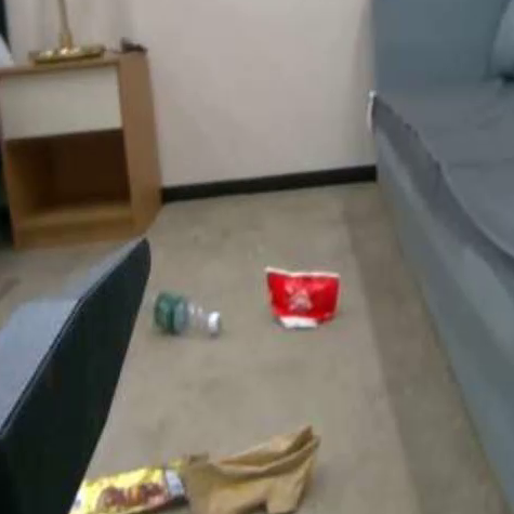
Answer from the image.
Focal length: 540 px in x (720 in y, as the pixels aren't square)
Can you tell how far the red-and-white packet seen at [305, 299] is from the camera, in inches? 45.5 inches
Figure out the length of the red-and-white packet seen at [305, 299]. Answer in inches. 5.7 inches
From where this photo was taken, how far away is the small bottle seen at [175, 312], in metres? 1.147 metres
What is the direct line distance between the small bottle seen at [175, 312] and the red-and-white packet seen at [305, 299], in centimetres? 27.9 centimetres
